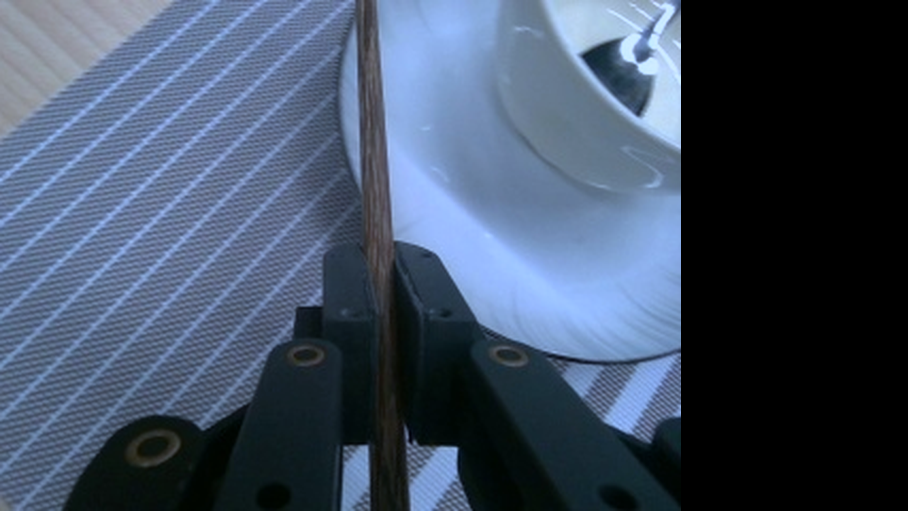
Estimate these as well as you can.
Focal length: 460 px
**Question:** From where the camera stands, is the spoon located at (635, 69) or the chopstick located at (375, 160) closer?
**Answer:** the chopstick

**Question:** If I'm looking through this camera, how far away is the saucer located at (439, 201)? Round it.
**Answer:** 18 centimetres

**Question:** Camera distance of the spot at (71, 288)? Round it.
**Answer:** 16 centimetres

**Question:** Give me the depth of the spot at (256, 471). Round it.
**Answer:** 5 centimetres

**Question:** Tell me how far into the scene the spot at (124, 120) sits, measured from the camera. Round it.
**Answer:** 18 centimetres

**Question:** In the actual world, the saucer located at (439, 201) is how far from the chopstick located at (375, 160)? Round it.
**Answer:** 6 centimetres

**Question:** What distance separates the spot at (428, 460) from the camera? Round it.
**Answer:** 17 centimetres

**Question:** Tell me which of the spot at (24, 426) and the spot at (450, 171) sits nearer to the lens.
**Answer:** the spot at (24, 426)

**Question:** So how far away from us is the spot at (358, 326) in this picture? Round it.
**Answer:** 8 centimetres

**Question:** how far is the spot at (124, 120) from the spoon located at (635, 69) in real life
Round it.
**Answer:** 19 centimetres

